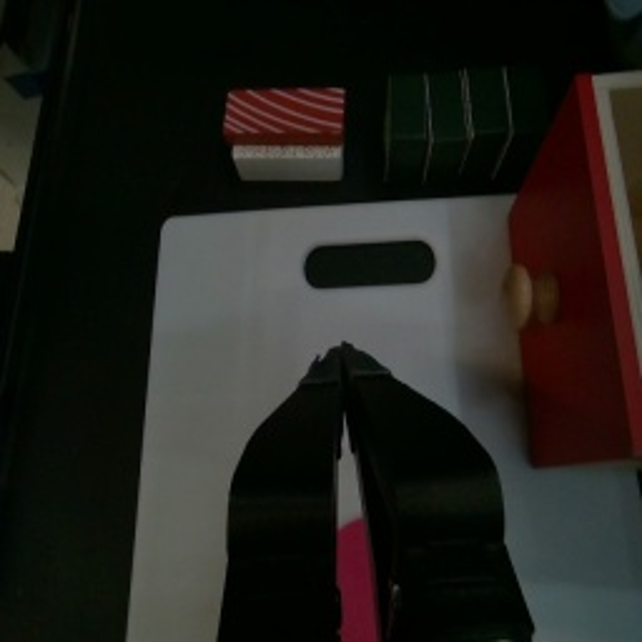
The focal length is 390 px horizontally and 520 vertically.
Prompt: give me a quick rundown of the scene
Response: A black gripper points over a white cutting board lying on a dark surface. A red drawer with a wooden knob is on the right, and a red-and-white striped block and a dark green block with pale lines sit beyond the board. Part of something pink shows between the gripper fingers, and the lighting is dim.

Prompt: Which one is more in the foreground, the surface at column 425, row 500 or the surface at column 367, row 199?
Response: The surface at column 425, row 500.

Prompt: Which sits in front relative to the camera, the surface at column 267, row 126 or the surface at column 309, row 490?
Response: The surface at column 309, row 490.

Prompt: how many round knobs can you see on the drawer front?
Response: There's one knob on it.

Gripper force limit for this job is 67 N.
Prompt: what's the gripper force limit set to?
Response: It's set to 67 N.

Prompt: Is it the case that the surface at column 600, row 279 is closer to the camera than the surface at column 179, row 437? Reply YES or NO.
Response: YES.

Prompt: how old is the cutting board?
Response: Can't tell its age from a photo.

